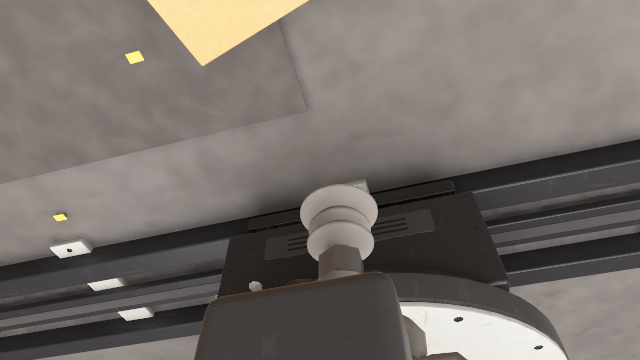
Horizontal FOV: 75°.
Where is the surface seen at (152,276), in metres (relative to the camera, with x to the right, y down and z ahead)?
(-0.299, 0.172, 0.749)

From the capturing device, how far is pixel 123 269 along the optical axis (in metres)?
0.672

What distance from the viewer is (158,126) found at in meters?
0.537

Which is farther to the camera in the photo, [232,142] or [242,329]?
[232,142]

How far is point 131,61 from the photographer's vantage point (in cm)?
47.8

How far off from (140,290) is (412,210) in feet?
1.651

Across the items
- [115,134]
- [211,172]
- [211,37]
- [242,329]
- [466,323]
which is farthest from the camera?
[211,172]

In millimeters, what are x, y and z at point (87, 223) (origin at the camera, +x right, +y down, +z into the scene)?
(-366, 68, 660)

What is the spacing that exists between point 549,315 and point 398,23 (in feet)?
2.266

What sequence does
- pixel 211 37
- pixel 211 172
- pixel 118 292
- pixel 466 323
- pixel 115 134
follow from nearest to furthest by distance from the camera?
pixel 211 37 < pixel 466 323 < pixel 115 134 < pixel 211 172 < pixel 118 292

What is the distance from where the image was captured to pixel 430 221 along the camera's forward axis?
49.3 centimetres

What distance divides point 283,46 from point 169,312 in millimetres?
585

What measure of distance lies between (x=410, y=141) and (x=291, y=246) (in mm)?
209

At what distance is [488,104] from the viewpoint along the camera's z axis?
0.523 m

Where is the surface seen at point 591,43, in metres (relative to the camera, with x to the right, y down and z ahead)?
(0.306, -0.154, 0.472)

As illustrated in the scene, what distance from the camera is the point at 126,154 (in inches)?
22.50

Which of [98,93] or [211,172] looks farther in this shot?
[211,172]

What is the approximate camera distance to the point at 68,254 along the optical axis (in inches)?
27.18

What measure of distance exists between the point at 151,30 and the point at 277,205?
0.295 m

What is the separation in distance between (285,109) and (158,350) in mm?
688

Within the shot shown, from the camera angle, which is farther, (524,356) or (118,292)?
(118,292)

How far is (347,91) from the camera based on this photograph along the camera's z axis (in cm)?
51.0

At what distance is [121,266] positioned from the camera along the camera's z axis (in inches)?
26.24
